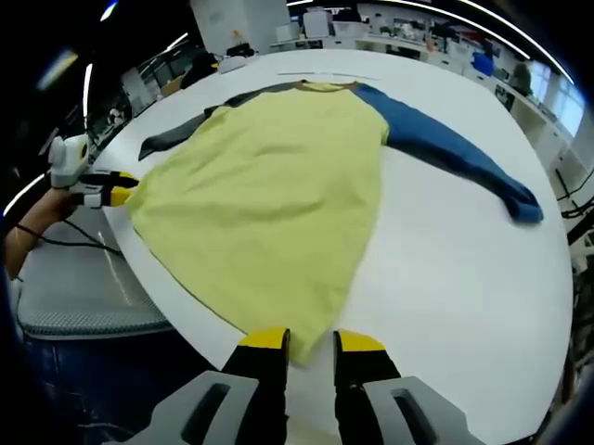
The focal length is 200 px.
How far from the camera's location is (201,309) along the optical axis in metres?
0.14

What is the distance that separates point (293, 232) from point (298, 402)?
131 millimetres

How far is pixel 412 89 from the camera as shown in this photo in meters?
0.30

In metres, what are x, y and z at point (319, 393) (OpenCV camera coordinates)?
(0.008, 0.101, 0.100)

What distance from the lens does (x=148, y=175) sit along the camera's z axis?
254 mm

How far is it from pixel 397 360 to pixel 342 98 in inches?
14.34

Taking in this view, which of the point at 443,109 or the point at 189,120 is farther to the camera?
the point at 189,120

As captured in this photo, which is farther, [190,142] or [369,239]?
[190,142]

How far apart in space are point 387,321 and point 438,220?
101 mm

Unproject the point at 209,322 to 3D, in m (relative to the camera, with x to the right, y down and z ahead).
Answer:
(-0.078, 0.066, 0.133)

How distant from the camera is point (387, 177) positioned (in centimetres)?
17.7

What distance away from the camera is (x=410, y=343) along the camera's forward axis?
107 millimetres

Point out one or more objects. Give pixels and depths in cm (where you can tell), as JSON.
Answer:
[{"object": "blue sleeve", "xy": [445, 153], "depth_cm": 17.7}, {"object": "grey mesh chair", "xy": [74, 287]}, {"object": "grey sleeve", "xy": [190, 125], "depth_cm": 32.4}]

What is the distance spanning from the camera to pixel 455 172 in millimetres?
172

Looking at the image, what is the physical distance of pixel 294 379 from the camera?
107 mm

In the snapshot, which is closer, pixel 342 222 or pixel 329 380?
pixel 329 380

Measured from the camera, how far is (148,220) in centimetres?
20.2

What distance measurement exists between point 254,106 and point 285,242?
1.002ft
